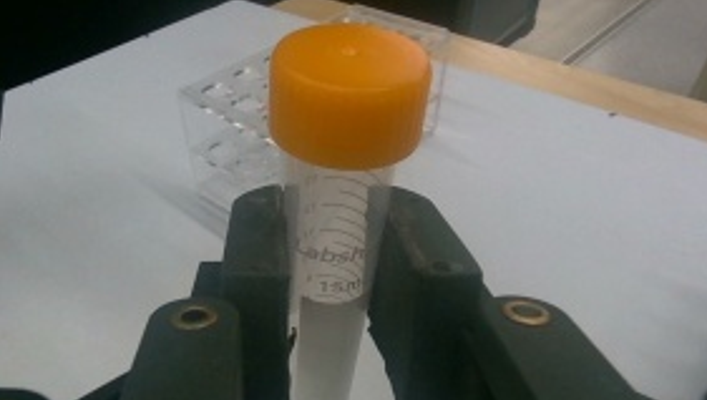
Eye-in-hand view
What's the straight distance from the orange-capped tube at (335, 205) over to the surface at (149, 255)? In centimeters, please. 25.0
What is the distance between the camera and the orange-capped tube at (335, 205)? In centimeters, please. 7.8
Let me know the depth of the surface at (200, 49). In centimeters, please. 51.2
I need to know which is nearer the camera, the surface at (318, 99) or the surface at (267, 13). surface at (318, 99)
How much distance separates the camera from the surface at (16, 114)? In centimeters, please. 41.5
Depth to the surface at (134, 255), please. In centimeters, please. 29.8
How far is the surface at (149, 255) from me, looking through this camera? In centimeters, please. 29.9
